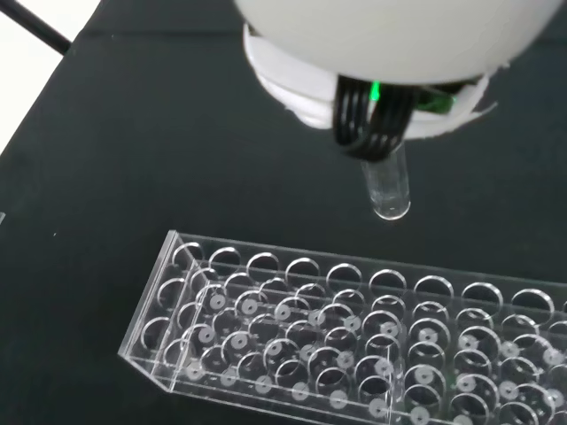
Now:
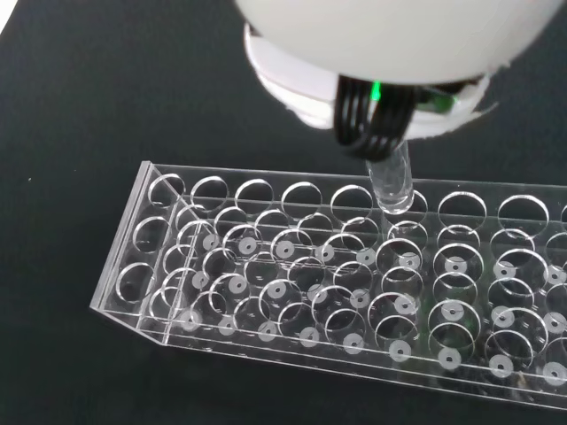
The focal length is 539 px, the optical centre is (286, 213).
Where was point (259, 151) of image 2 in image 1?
[263, 224]
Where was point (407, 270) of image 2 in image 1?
[387, 338]
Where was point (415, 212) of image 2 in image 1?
[397, 288]
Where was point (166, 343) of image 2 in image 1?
[171, 390]
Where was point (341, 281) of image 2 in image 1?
[331, 343]
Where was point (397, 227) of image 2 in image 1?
[380, 301]
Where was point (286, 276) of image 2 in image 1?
[284, 336]
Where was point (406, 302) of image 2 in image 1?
[385, 365]
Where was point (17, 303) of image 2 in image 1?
[38, 346]
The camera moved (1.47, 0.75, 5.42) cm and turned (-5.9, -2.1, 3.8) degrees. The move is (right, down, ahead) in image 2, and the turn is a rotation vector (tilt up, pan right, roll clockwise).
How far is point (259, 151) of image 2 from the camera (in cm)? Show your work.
Same point in image 1: (263, 224)
Lens distortion: small
Corrected for the turn = (263, 224) rotated by (5.9, 2.1, -3.8) degrees = (282, 169)
Disparity in x = 282 − 259 = 23 px
Pixels from centre = 282 − 286 = -4 px
Depth = (focal length × move right − pixels from centre × move ahead) ÷ disparity = (539 × 1.47 − (-4) × 5.42) ÷ 23 = (792.33 − (-21.68)) ÷ 23 = 814.01 ÷ 23 = 35.4 cm
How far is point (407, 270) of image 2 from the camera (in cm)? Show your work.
Same point in image 1: (387, 338)
Lens distortion: small
Corrected for the turn = (387, 338) rotated by (5.9, 2.1, -3.8) degrees = (412, 274)
Disparity in x = 412 − 407 = 5 px, too small to triangulate
Depth ≈ 29.0 cm
